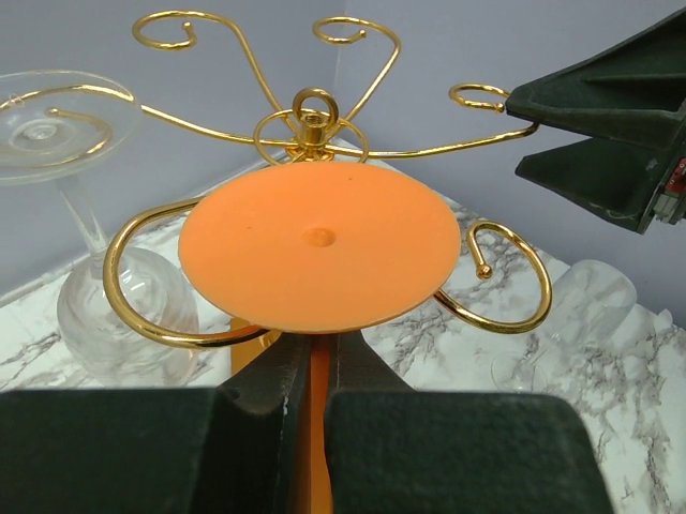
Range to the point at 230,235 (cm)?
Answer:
Approximately 11.2 centimetres
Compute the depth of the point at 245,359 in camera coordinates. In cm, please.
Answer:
Approximately 44.8 centimetres
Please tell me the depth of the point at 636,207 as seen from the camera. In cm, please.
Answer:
Approximately 24.1 centimetres
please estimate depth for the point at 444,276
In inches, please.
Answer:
Approximately 3.9 inches
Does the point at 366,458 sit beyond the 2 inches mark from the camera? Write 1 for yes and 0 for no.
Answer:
0
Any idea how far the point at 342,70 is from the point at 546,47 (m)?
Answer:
Approximately 0.358 metres
